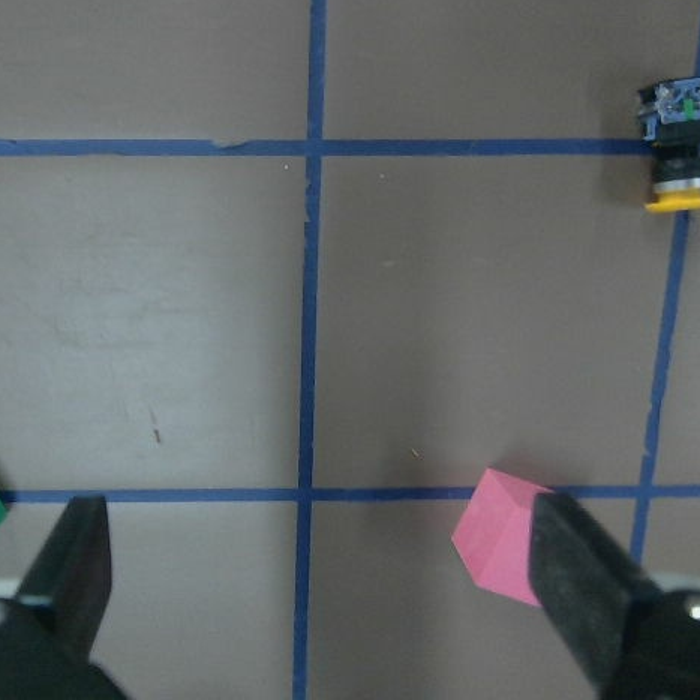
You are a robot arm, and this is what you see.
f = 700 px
Is nudging the pink foam cube at <490, 535> to the right in the camera frame the way to close the gap between it and the gripper? Answer: no
Suppose I mirror this picture across its horizontal axis. Would the pink foam cube at <490, 535> then appear on the left or right? Answer: right
